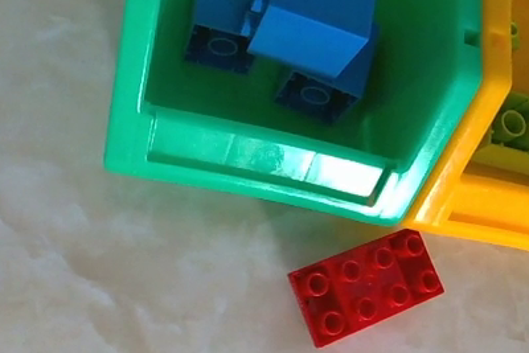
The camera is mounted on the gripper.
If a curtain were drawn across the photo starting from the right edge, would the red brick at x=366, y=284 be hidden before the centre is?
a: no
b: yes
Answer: b
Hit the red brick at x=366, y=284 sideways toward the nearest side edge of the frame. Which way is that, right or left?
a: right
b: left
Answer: a
